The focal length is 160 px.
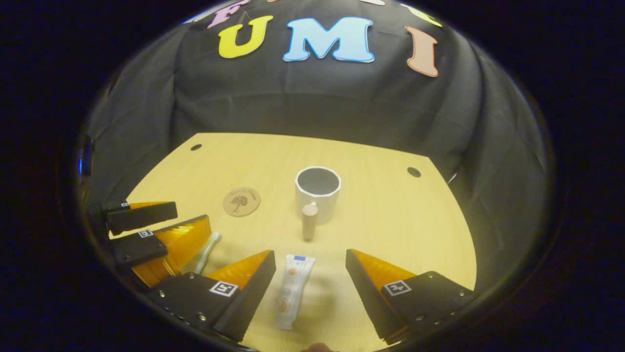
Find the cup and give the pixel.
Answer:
(317, 193)

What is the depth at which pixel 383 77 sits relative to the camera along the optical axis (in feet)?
1.402

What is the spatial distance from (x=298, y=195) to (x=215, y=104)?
0.750 m

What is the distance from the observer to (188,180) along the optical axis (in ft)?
1.240

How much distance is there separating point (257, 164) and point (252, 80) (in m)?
0.463

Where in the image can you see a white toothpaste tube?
[293, 291]

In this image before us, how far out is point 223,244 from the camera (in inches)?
9.73

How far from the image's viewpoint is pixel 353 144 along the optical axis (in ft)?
1.992

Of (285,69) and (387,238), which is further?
(285,69)

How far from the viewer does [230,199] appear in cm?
33.7

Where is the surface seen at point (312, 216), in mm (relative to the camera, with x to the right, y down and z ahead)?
(0, 56, 209)

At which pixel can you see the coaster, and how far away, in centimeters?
(241, 201), 33.4 centimeters

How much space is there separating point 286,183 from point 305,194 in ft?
0.541

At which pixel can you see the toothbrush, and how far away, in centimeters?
[207, 252], 22.1 centimeters

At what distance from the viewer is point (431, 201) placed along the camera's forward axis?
355mm

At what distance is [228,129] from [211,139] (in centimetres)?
13.0

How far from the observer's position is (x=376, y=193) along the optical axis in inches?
14.95

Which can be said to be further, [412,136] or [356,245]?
[412,136]

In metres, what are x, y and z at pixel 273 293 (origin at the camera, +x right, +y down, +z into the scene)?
(-0.065, 0.209, 0.186)

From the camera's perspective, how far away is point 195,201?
1.054 feet

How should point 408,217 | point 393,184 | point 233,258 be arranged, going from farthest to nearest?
point 393,184 → point 408,217 → point 233,258
